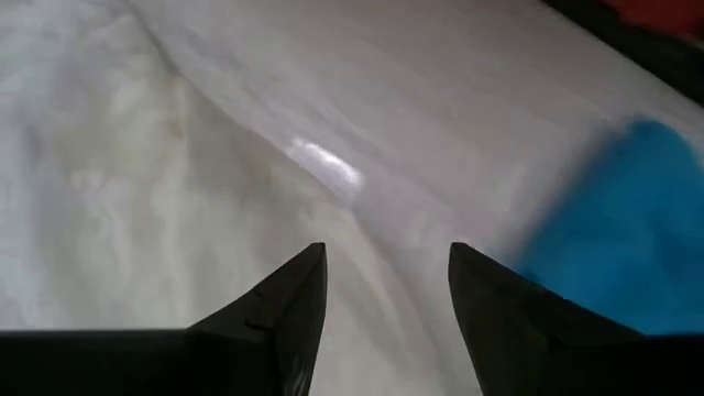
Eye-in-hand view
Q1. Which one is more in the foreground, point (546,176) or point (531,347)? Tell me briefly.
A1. The closer one is point (531,347).

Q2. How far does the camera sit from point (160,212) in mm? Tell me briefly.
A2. 225 mm from the camera.

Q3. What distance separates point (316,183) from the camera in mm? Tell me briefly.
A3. Maybe 231 mm.

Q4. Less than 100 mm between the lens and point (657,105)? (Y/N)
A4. N.

